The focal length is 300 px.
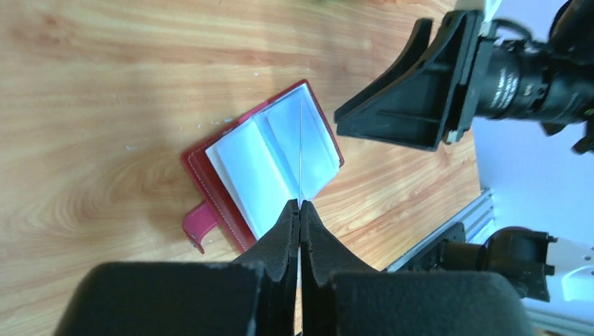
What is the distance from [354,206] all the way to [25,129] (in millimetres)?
298

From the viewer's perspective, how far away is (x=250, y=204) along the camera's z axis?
0.792ft

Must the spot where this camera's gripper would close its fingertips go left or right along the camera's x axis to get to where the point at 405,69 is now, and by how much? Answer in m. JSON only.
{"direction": "right", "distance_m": 0.092}

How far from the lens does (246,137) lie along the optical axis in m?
0.249

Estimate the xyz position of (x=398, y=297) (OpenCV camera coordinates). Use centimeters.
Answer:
(1.0, 1.3, 3.1)

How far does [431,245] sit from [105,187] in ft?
1.471

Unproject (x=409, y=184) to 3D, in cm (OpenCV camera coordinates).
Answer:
(15.9, 2.0, 45.2)

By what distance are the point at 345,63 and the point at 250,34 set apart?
0.442 feet

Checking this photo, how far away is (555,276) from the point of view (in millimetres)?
356

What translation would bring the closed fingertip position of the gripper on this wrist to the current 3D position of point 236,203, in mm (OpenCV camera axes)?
(-49, 7, 83)

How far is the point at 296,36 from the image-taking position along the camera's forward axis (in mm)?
313

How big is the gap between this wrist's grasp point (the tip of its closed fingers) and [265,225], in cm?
10.9

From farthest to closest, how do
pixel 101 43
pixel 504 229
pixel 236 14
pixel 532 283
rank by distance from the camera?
1. pixel 504 229
2. pixel 532 283
3. pixel 236 14
4. pixel 101 43

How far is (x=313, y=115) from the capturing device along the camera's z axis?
0.307 m

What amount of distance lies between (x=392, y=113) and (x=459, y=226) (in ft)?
1.324

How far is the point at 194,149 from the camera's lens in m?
0.227

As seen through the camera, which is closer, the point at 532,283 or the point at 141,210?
the point at 141,210

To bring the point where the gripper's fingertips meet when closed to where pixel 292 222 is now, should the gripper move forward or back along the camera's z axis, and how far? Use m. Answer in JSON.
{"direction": "back", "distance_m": 0.039}

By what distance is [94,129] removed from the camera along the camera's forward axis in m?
0.189

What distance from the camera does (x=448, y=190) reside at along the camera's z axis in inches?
21.60

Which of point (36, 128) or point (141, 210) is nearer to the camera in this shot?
point (36, 128)

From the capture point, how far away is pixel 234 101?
0.259 metres

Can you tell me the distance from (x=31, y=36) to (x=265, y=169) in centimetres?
17.0

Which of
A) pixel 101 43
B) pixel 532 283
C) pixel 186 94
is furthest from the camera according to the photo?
pixel 532 283

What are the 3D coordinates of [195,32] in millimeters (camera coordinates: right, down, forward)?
(-85, -110, 238)

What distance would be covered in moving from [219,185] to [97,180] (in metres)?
0.078

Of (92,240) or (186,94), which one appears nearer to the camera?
(92,240)
